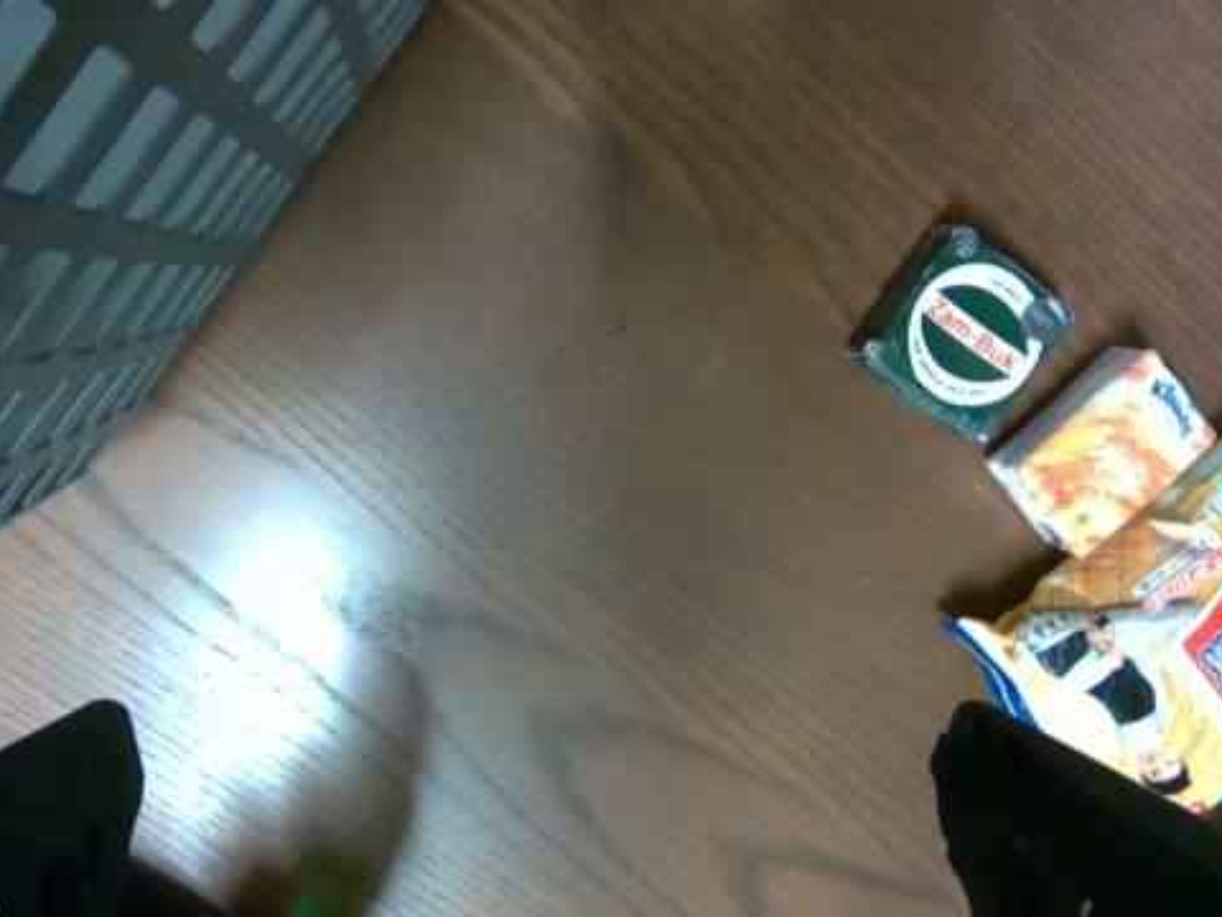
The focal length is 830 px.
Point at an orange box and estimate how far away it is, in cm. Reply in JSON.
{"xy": [1098, 447], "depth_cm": 33.0}
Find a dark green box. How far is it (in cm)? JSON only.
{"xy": [961, 332], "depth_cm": 32.7}
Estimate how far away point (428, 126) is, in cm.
33.0
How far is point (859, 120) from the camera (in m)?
0.337
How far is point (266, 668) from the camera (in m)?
0.359
